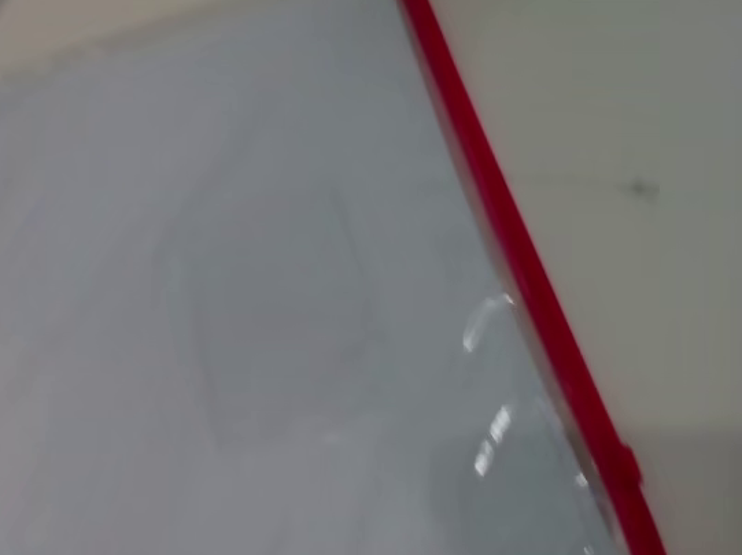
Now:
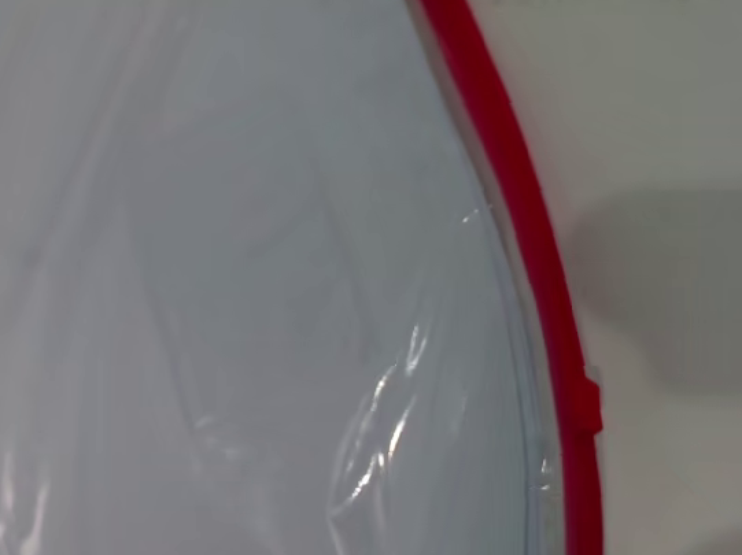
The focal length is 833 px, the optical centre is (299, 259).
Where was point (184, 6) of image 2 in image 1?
[235, 120]
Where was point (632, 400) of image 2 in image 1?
[579, 497]
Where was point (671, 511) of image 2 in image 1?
out of view
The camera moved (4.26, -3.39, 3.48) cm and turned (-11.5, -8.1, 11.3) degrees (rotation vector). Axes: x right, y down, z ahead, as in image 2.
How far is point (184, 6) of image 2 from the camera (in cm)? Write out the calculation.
Same point in image 1: (235, 120)
Lens distortion: small
Corrected for the turn = (235, 120) rotated by (11.5, 8.1, -11.3) degrees = (308, -54)
Shift in x = 308 - 184 = 124 px
Pixels from centre = 308 - 299 = 9 px
Depth = (focal length · move right - pixels from centre · move ahead) / shift = (833 · 4.26 - 9 · 3.48) / 124 = (3548.58 - 31.32) / 124 = 3517.26 / 124 = 28.4 cm
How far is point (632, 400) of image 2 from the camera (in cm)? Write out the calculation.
Same point in image 1: (579, 497)
Lens distortion: small
Corrected for the turn = (579, 497) rotated by (11.5, 8.1, -11.3) degrees = (733, 261)
Shift in y = 261 - 400 = -139 px
Pixels from centre = 261 - 259 = 2 px
Depth = (focal length · move down - pixels from centre · move ahead) / shift = (833 · (-3.39) - 2 · 3.48) / (-139) = (-2823.87 - 6.96) / (-139) = -2830.83 / (-139) = 20.4 cm
